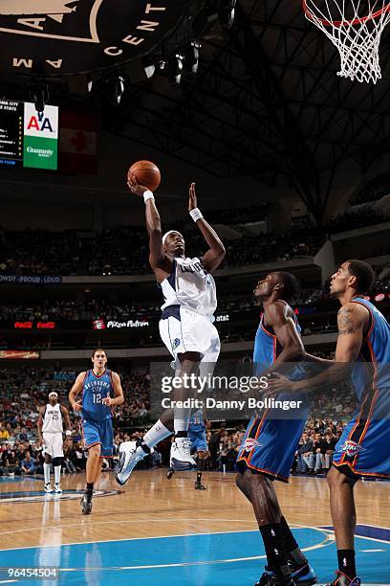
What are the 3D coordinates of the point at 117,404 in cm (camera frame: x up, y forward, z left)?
(-133, 800, 93)

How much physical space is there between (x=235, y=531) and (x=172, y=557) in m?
1.73

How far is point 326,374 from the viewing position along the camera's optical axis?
4039mm

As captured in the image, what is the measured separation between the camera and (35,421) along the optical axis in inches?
1028

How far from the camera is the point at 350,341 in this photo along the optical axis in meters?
4.02

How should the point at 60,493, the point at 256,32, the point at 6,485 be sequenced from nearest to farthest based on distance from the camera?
1. the point at 60,493
2. the point at 6,485
3. the point at 256,32

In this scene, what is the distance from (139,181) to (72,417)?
22.8 metres

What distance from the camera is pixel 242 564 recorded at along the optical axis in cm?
547

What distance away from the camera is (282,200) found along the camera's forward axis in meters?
37.3

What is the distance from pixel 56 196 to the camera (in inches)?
1505

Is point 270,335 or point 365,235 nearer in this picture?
point 270,335

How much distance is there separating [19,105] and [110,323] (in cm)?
1642

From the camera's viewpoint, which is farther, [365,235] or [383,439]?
[365,235]

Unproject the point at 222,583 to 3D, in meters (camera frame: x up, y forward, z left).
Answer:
(-2.04, 4.71, -0.19)

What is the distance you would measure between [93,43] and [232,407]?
5482mm

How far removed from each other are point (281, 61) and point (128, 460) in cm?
2452

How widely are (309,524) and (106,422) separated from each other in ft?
9.77

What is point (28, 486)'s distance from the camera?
14516mm

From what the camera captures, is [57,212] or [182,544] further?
[57,212]

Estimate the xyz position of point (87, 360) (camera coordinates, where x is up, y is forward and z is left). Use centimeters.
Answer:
(-365, 3625, 583)

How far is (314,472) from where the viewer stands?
17500mm

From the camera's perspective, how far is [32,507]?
9.84 metres

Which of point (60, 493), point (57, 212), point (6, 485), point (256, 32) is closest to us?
point (60, 493)
